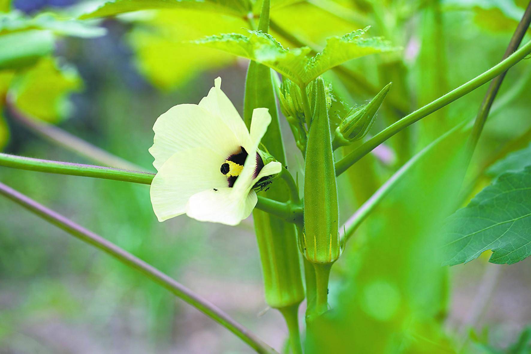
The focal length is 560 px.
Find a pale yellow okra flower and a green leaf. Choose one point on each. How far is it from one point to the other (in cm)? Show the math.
Pale yellow okra flower: pixel (209, 160), depth ≈ 30.3 cm
Green leaf: pixel (297, 56), depth ≈ 27.2 cm
Difference in the image plane ≈ 6.8 cm
Depth difference = 30.3 - 27.2 = 3.1 cm
Distance = sqrt(difference in the image plane^2 + depth difference^2) = sqrt(6.8^2 + 3.1^2) = 7.5 cm
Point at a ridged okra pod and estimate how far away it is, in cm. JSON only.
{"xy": [320, 199], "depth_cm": 29.5}
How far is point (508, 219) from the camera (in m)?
0.363
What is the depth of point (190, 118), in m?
0.299
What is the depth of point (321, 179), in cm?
29.5
